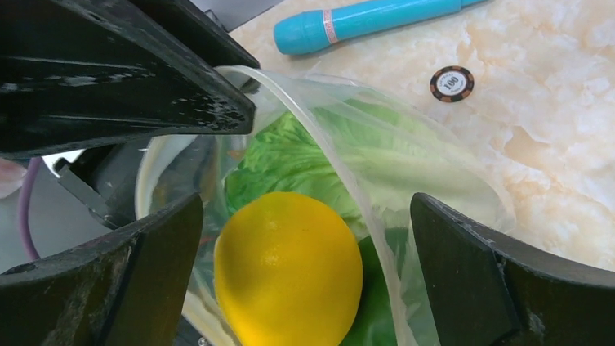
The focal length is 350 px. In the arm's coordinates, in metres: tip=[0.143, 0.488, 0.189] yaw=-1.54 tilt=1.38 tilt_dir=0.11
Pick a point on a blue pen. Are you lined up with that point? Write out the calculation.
Blue pen: pixel (314, 29)
Where the gripper would land if lowered vertically: (306, 200)
Offset right in the image ≈ -0.044 m, ignoring height (the point only appears right of the landing spot because of the viewpoint)
Offset up in the image ≈ 0.247 m
Image right, in the arm's axes = (cos(yaw), sin(yaw)) = (cos(-1.54), sin(-1.54)) = (0.031, -1.000)
Image up, in the arm's axes = (-sin(yaw), cos(yaw)) = (1.000, 0.031)
Move = offset right × image right + offset up × image up = -0.044 × (0.031, -1.000) + 0.247 × (1.000, 0.031) = (0.246, 0.052) m
Goal = tip + move = (0.143, 0.488) + (0.246, 0.052) = (0.389, 0.540) m
Length of the move = √(0.246² + 0.052²) = 0.251 m
Lined up (within 0.02 m)? 0.251 ≥ 0.02, so no
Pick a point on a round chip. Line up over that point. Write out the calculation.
Round chip: pixel (452, 84)
Where the gripper would land if lowered vertically: (306, 200)
Offset right in the image ≈ 0.082 m
Offset up in the image ≈ 0.163 m
Image right, in the arm's axes = (cos(yaw), sin(yaw)) = (cos(-1.54), sin(-1.54)) = (0.031, -1.000)
Image up, in the arm's axes = (-sin(yaw), cos(yaw)) = (1.000, 0.031)
Move = offset right × image right + offset up × image up = 0.082 × (0.031, -1.000) + 0.163 × (1.000, 0.031) = (0.166, -0.077) m
Goal = tip + move = (0.143, 0.488) + (0.166, -0.077) = (0.309, 0.411) m
Length of the move = √(0.166² + (-0.077)²) = 0.183 m
Already lined up (within 0.02 m)? 0.183 ≥ 0.02, so no
